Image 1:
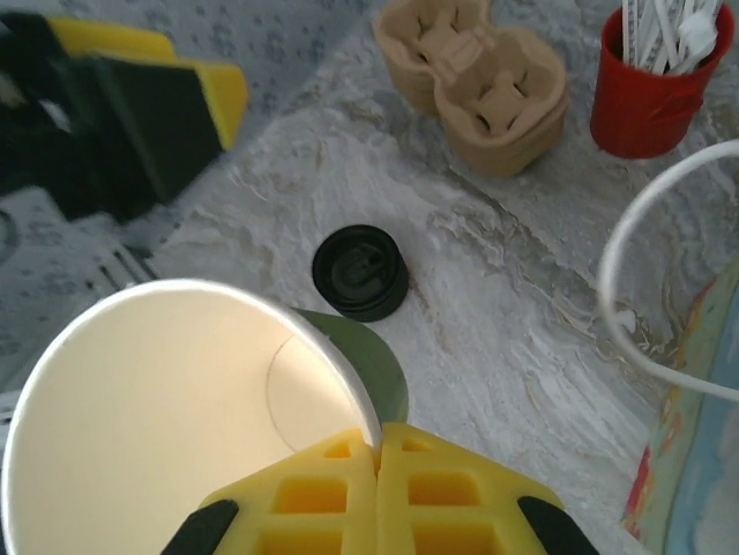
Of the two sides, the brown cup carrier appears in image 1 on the right.
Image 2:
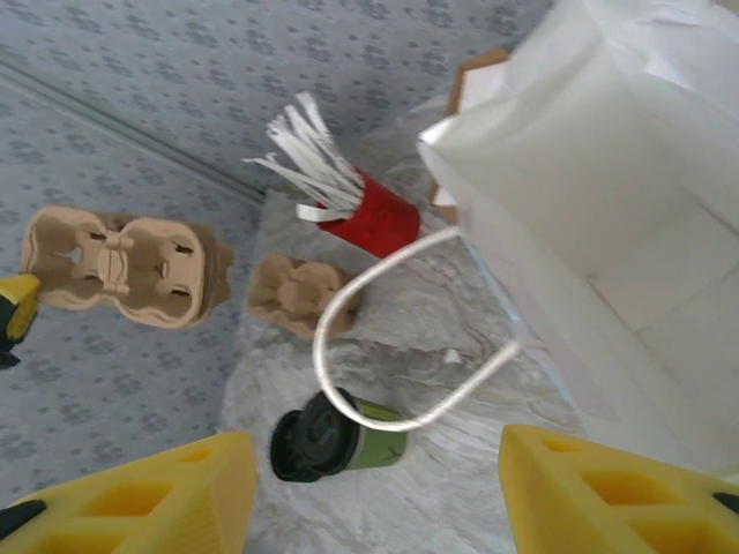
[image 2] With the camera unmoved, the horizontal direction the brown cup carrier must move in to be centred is right.
